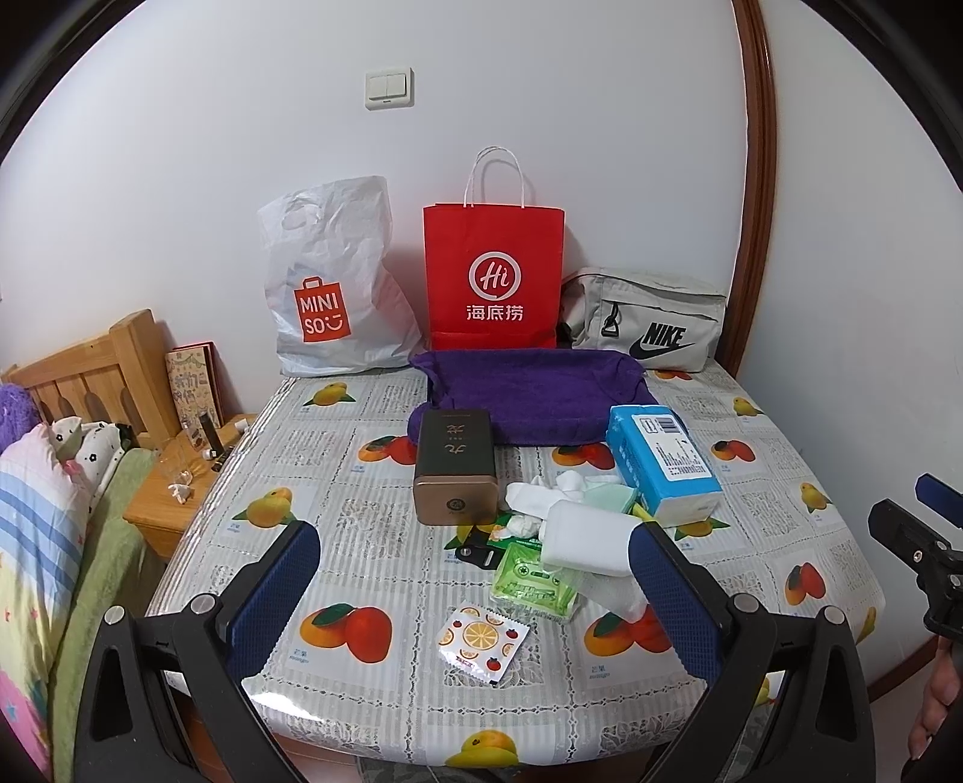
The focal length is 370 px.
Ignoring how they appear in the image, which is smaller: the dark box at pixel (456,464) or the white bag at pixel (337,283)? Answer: dark box
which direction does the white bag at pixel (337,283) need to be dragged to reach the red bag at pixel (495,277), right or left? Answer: right
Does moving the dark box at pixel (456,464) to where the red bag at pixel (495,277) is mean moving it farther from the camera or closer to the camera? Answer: farther
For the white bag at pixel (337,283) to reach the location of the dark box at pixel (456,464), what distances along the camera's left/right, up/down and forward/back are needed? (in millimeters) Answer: 183 right, 241 down, 137 back
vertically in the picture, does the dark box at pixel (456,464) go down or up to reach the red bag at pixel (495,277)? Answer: up
